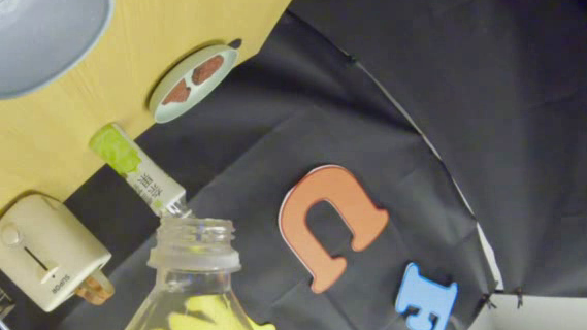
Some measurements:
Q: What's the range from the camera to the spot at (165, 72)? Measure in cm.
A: 53.8 cm
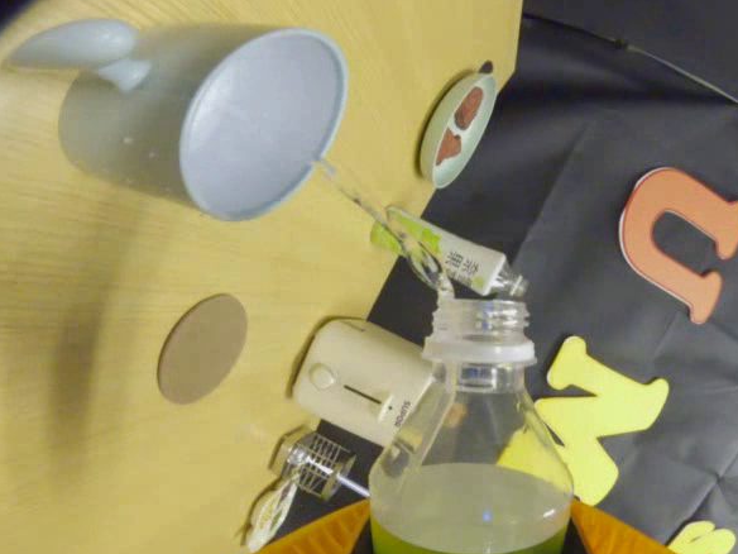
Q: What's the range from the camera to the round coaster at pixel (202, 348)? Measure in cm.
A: 34.7 cm
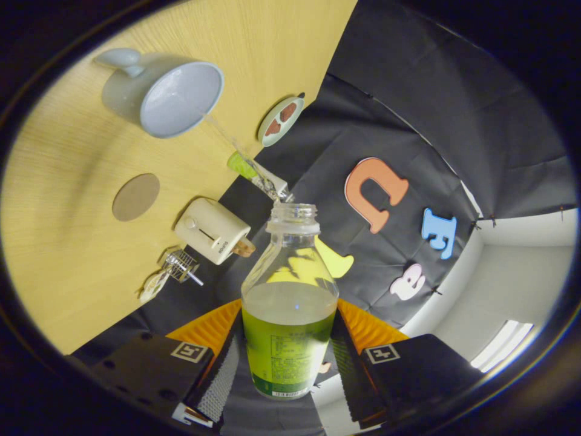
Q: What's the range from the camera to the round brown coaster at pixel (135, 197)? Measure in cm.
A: 27.1 cm
